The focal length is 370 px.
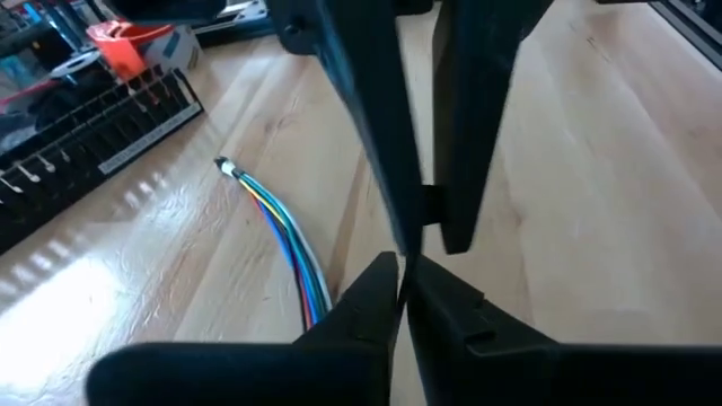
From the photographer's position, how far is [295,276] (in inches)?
7.84

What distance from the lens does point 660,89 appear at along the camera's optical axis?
0.234 meters

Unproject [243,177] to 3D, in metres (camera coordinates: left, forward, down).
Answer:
(0.088, 0.268, -0.021)

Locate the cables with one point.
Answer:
[288, 238]

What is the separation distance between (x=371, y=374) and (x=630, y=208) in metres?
0.197

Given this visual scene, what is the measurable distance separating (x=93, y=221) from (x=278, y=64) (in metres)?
0.243

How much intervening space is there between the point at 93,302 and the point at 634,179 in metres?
0.318

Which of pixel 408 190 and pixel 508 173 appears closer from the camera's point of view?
pixel 408 190

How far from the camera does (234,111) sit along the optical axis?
0.356 m

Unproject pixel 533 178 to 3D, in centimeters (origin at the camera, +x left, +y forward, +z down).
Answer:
(-9.7, 20.8, -1.6)

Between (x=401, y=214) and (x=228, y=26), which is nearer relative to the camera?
(x=401, y=214)

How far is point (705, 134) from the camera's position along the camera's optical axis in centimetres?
20.0

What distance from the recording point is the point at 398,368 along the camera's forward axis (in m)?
0.153

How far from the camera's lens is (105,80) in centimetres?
43.0

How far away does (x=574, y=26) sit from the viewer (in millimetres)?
316

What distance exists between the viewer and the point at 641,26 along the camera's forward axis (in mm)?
290

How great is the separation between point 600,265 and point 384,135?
14.4 centimetres

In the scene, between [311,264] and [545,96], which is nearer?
[311,264]
